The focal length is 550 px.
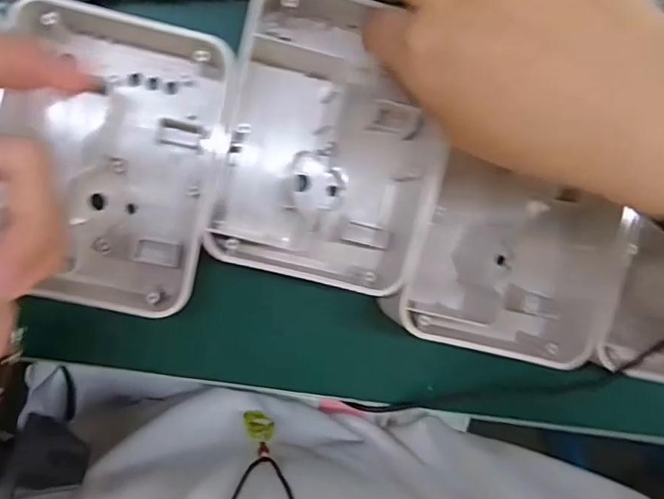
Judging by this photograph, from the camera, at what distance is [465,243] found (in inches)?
12.21

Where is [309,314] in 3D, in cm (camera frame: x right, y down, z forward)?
(-1.6, 4.1, 35.0)

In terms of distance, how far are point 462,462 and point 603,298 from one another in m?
0.11

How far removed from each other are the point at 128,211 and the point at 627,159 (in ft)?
0.69

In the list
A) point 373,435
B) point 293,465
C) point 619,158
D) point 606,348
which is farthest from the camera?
point 373,435

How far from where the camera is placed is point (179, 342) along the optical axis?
321 mm

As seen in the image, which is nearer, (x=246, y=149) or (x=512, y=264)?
(x=246, y=149)

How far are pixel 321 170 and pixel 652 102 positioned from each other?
0.491ft

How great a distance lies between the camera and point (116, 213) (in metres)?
0.27

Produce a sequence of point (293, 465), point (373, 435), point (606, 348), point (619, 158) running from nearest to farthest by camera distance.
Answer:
1. point (619, 158)
2. point (293, 465)
3. point (606, 348)
4. point (373, 435)

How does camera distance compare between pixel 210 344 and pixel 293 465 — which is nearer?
pixel 293 465

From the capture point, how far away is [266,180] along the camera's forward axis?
282mm

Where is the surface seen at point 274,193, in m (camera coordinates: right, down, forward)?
(-0.030, -0.029, 0.284)

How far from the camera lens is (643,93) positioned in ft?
0.58

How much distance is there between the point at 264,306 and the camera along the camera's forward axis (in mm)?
343

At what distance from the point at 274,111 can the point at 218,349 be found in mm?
148

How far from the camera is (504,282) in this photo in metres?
0.32

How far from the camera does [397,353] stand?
0.35 m

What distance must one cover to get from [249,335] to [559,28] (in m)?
0.23

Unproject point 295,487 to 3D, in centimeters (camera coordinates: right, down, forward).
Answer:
(-1.7, 10.7, 24.9)

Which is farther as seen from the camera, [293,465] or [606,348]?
[606,348]

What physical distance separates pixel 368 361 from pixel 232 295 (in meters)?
0.10

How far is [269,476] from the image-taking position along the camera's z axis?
0.25 m
